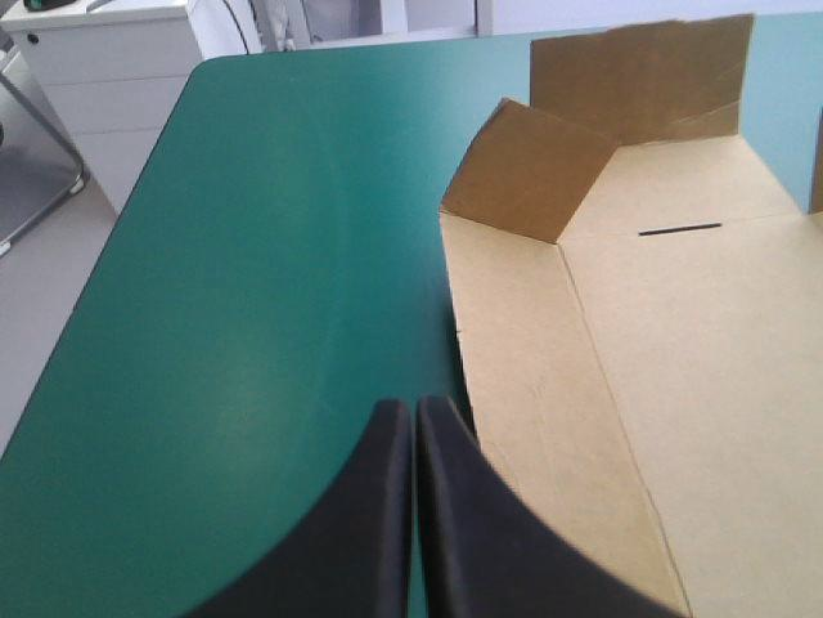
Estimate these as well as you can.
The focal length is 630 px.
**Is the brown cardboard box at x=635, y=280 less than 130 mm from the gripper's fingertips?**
no

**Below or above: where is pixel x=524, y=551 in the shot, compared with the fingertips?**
below

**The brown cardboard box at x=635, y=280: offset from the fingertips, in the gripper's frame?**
148 mm to the right; 75 mm down; 281 mm forward

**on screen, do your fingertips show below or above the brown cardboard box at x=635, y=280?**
below

